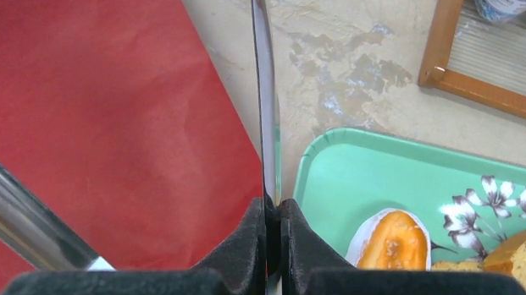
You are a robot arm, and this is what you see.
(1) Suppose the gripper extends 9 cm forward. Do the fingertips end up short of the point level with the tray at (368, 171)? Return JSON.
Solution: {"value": true}
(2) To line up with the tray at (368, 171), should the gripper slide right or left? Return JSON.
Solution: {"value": "right"}
